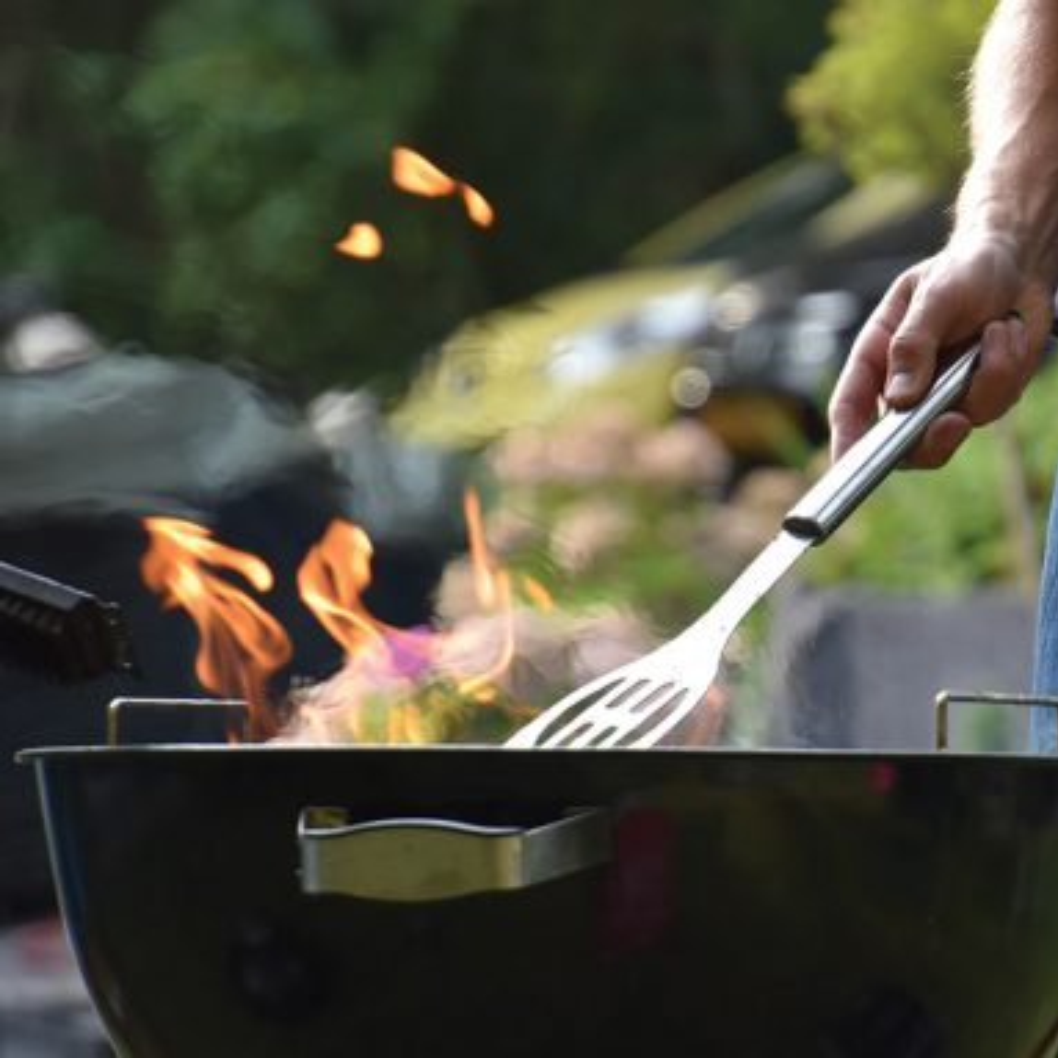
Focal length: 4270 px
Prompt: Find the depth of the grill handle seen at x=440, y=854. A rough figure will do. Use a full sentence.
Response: The range from the camera to the grill handle seen at x=440, y=854 is 2.0 meters.

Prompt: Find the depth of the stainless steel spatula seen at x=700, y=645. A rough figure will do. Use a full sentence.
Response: The range from the camera to the stainless steel spatula seen at x=700, y=645 is 2.2 meters.

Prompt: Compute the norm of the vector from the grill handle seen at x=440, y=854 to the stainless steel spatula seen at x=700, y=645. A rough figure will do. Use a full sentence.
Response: The Euclidean distance from the grill handle seen at x=440, y=854 to the stainless steel spatula seen at x=700, y=645 measures 0.3 meters.

